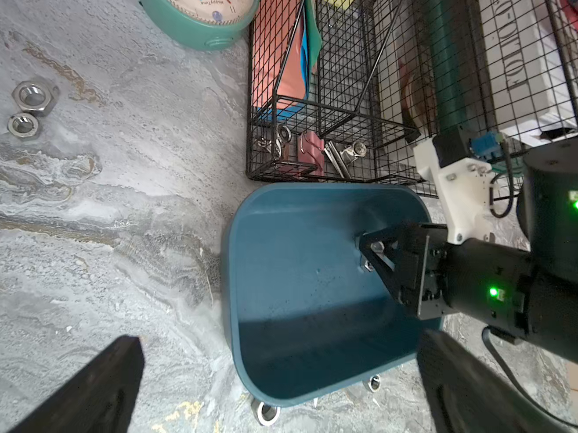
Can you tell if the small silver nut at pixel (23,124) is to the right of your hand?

No.

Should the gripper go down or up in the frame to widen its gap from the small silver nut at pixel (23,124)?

Down.

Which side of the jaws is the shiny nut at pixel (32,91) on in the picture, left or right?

Left.

